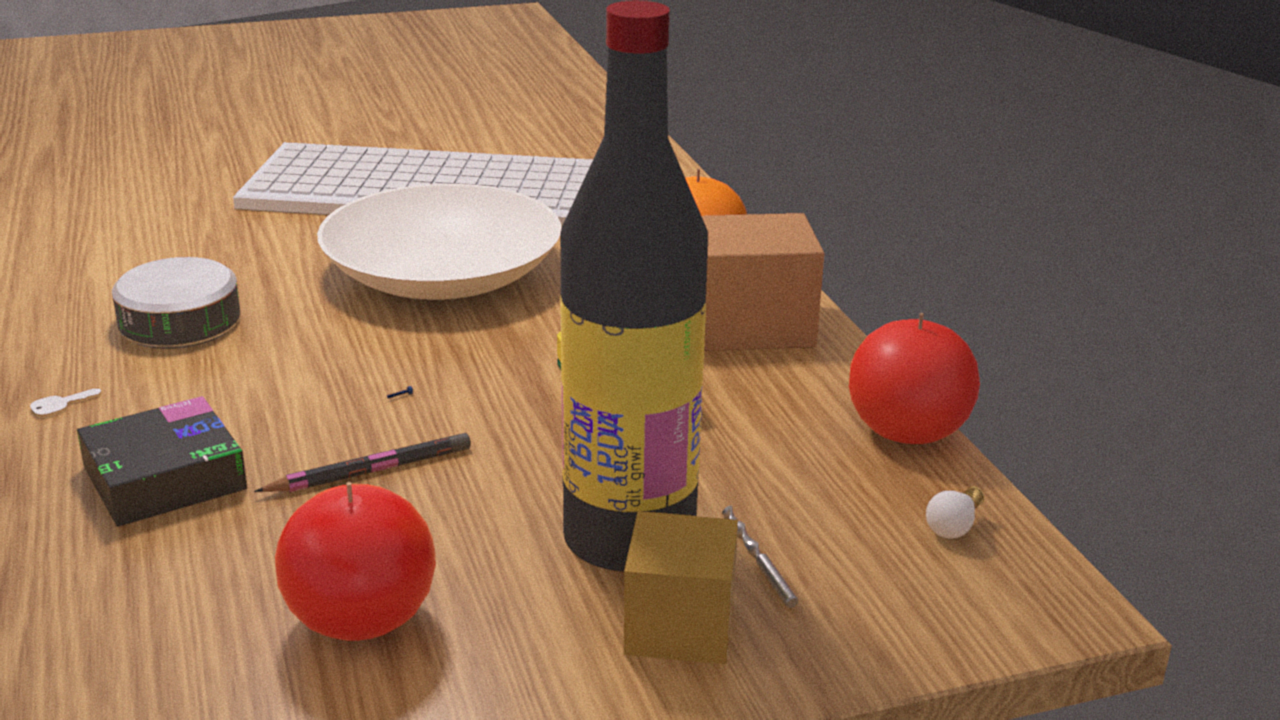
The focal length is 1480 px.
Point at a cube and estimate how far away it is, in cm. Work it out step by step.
Location: (680, 587)
Opposite edges: (672, 659), (685, 515)
Apparent span = √((685 − 672)² + (659 − 515)²) = 145 px
Actual span ≈ 7.3 cm
Depth = focal length × actual span ÷ apparent span = 1480 × 7.3 ÷ 145 = 74.5 cm
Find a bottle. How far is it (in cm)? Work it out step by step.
Location: (631, 309)
Opposite edges: (561, 286), (706, 286)
Apparent span = 706 − 561 = 145 px
Actual span ≈ 7.3 cm
Depth = focal length × actual span ÷ apparent span = 1480 × 7.3 ÷ 145 = 74.5 cm
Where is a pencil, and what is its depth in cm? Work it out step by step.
Location: (369, 464)
Opposite edges: (254, 491), (470, 440)
Apparent span = √((470 − 254)² + (491 − 440)²) = 222 px
Actual span ≈ 13.3 cm
Depth = focal length × actual span ÷ apparent span = 1480 × 13.3 ÷ 222 = 88.7 cm
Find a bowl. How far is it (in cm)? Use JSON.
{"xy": [439, 239], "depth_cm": 118.5}
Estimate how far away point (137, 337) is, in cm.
102.3
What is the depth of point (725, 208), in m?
1.104
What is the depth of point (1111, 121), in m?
3.682
